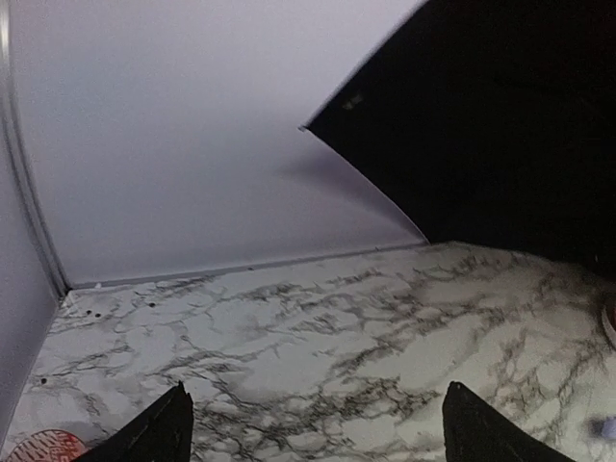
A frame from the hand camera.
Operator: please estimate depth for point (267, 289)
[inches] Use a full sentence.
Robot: From where the picture was taken, point (267, 289) is about 20.4 in away.
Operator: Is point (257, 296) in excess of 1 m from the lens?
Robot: No.
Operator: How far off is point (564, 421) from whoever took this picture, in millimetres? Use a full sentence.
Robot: The z-distance from the camera to point (564, 421) is 265 mm.
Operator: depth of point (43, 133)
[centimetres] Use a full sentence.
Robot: In this image, the depth of point (43, 133) is roughly 39.5 cm.
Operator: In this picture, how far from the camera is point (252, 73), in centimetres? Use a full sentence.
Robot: The depth of point (252, 73) is 45.5 cm.
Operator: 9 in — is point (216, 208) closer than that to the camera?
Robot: No.
